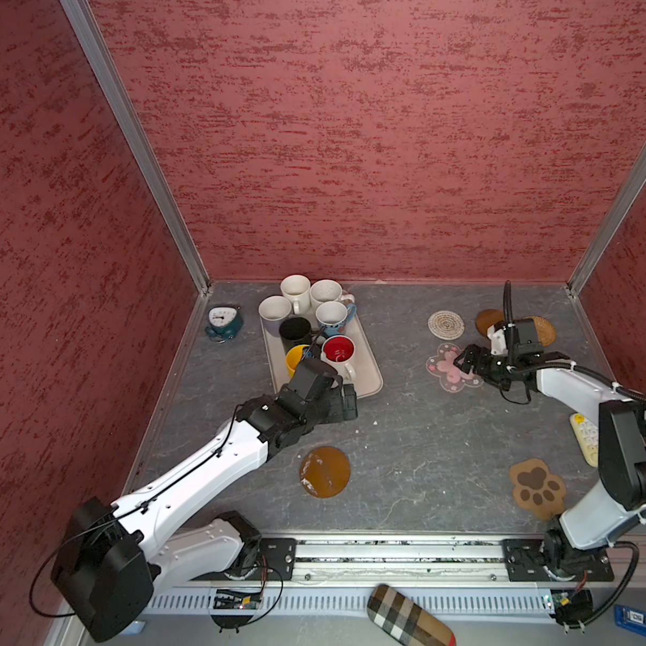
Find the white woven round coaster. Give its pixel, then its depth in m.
(447, 325), 1.129 m
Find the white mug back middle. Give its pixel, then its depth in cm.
(296, 288), 112.4 cm
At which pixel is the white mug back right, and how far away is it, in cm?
(323, 291), 113.2 cm
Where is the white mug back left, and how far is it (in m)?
(273, 309), 1.078 m
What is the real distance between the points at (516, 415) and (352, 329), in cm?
49.0
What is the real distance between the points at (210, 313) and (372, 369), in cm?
48.5
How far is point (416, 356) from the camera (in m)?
1.070
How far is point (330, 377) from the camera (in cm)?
62.9
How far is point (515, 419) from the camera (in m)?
0.958
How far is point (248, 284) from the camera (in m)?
1.243
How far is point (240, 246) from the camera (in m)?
1.170
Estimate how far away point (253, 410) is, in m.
0.572
